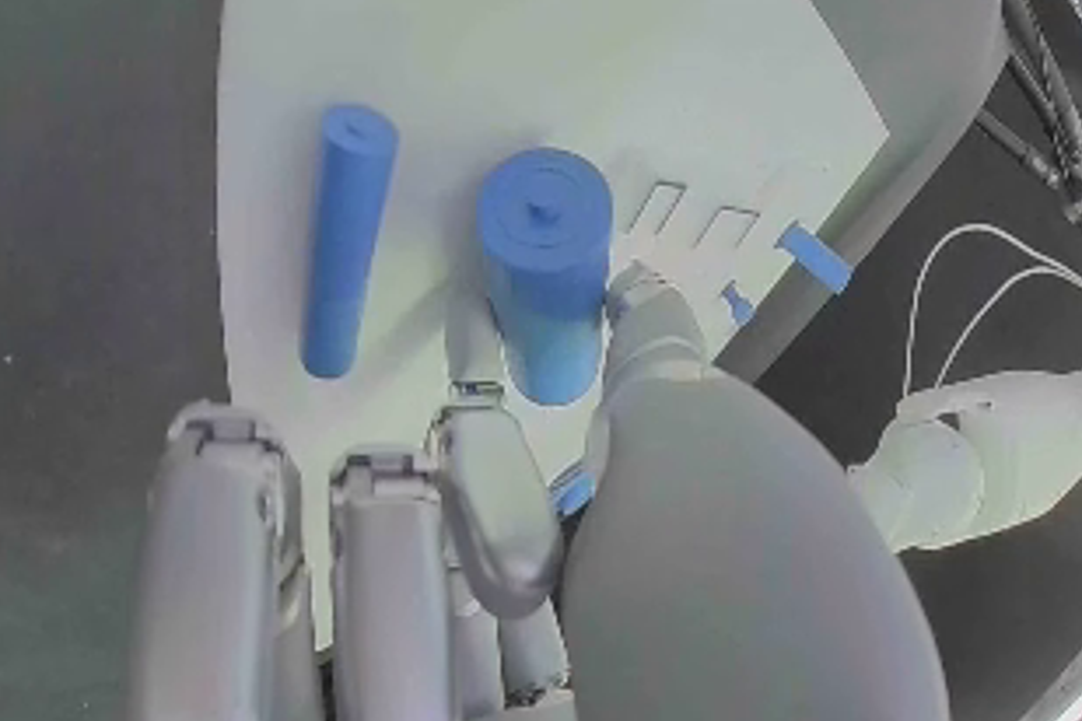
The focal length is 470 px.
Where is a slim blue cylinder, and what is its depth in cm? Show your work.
Position in the image: (344, 232)
Edge pixels: (332, 374), (362, 110)
Span in pixels = √((362 − 332)² + (374 − 110)²) = 266 px
Real span ≈ 4.7 cm
Distance from the camera = focal length × real span / span in pixels = 470 × 4.7 / 266 = 8.3 cm
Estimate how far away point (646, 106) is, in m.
0.123
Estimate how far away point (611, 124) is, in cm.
12.1
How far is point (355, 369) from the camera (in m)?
0.125
